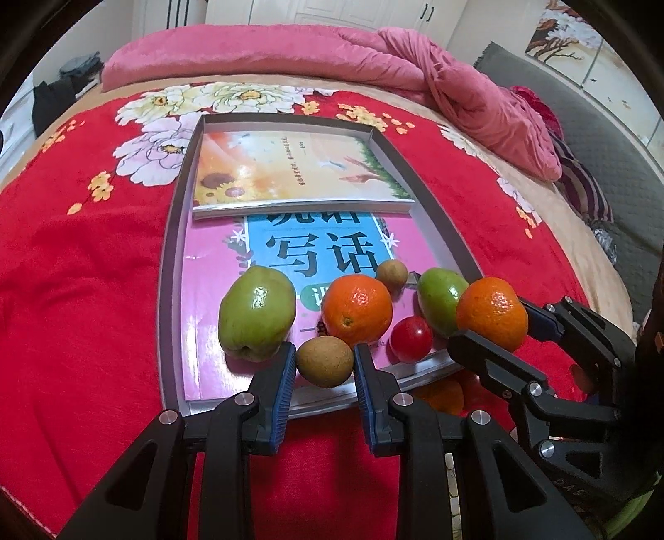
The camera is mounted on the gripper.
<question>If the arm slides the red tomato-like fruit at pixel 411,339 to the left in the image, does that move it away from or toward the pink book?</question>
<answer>Toward.</answer>
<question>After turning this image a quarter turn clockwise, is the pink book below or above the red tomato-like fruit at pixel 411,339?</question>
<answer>Above.</answer>
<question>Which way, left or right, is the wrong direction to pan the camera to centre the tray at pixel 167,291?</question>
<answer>Right.</answer>
